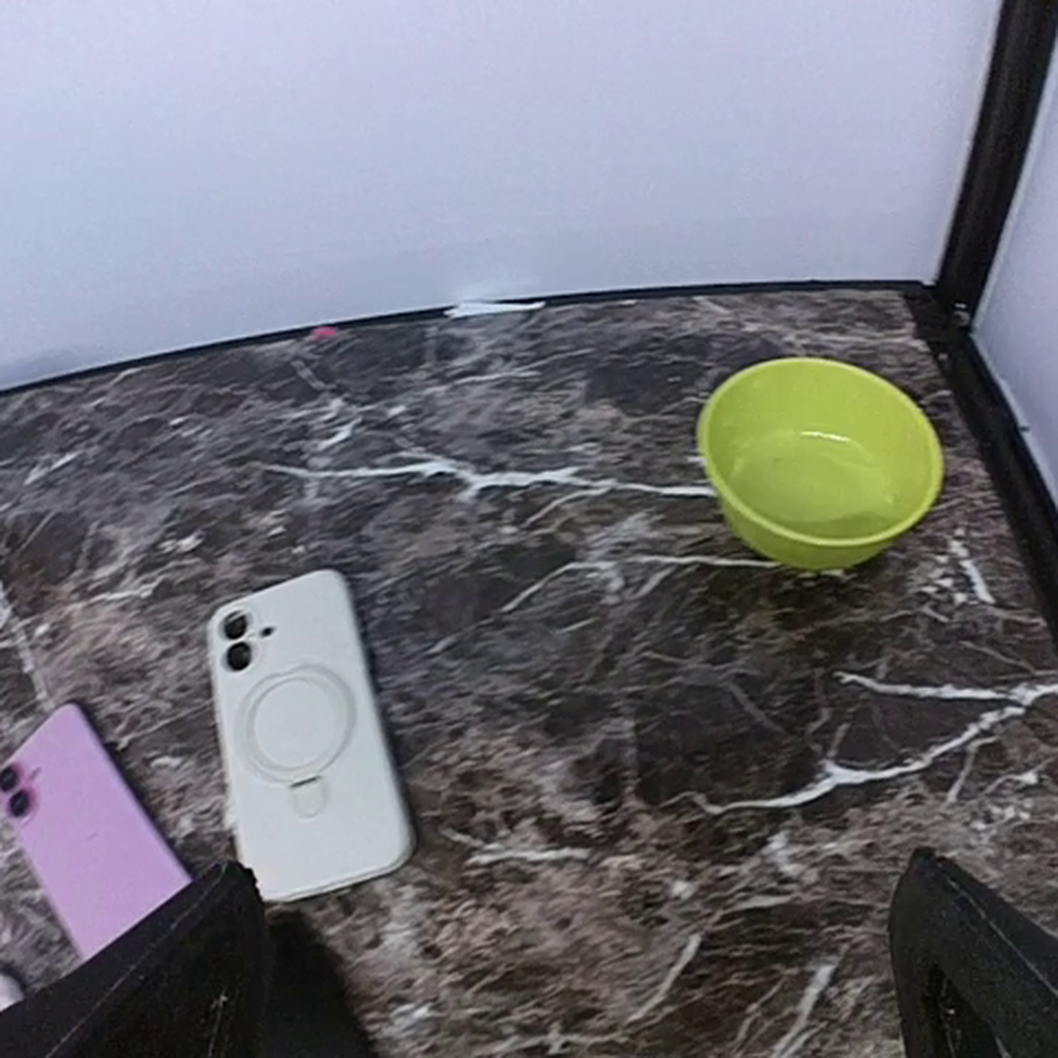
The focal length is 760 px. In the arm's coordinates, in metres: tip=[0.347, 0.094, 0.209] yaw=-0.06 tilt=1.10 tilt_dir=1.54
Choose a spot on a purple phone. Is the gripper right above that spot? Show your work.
Purple phone: pixel (106, 869)
Going straight down, the gripper lands at: (617, 984)
Error right in the picture: about -0.230 m
Error up in the picture: about 0.029 m
Picture right, in the arm's axes = (cos(yaw), sin(yaw)) = (cos(-0.06), sin(-0.06)) = (0.998, -0.060)
Picture up, in the arm's axes = (-sin(yaw), cos(yaw)) = (0.060, 0.998)
Move = error right * picture right + error up * picture up = -0.230 * (0.998, -0.060) + 0.029 * (0.060, 0.998) = (-0.228, 0.043) m
New position = tip + move = (0.347, 0.094) + (-0.228, 0.043) = (0.119, 0.137) m
Length of the move = sqrt((-0.228)^2 + 0.043^2) = 0.232 m
Lined up (within 0.02 m)? 0.232 >= 0.02, so no
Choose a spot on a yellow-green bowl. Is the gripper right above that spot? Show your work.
Yellow-green bowl: pixel (823, 457)
Going straight down, the gripper lands at: (617, 984)
Error right in the picture: about 0.113 m
Error up in the picture: about 0.239 m
Picture right, in the arm's axes = (cos(yaw), sin(yaw)) = (cos(-0.06), sin(-0.06)) = (0.998, -0.060)
Picture up, in the arm's axes = (-sin(yaw), cos(yaw)) = (0.060, 0.998)
Move = error right * picture right + error up * picture up = 0.113 * (0.998, -0.060) + 0.239 * (0.060, 0.998) = (0.127, 0.232) m
New position = tip + move = (0.347, 0.094) + (0.127, 0.232) = (0.474, 0.326) m
Length of the move = sqrt(0.127^2 + 0.232^2) = 0.264 m
Lined up (within 0.02 m)? 0.264 >= 0.02, so no
